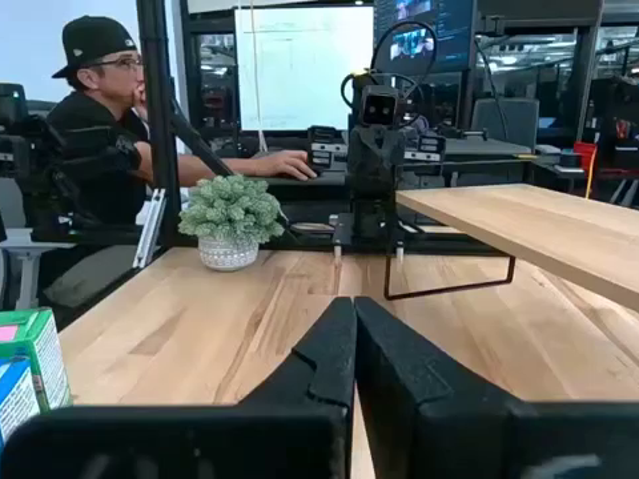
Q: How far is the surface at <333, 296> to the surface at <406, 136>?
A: The distance separating the surface at <333, 296> and the surface at <406, 136> is roughly 0.235 m.
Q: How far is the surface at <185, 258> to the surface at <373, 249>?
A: The distance separating the surface at <185, 258> and the surface at <373, 249> is roughly 0.325 m.
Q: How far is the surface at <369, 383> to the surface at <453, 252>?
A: The distance separating the surface at <369, 383> and the surface at <453, 252> is roughly 0.715 m.
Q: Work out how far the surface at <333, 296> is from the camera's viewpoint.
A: The surface at <333, 296> sits 0.598 m from the camera.
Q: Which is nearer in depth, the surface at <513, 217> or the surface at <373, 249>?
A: Comparing the surface at <513, 217> and the surface at <373, 249>, the smaller distance from the camera belongs to the surface at <513, 217>.
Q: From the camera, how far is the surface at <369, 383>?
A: The depth of the surface at <369, 383> is 0.084 m.
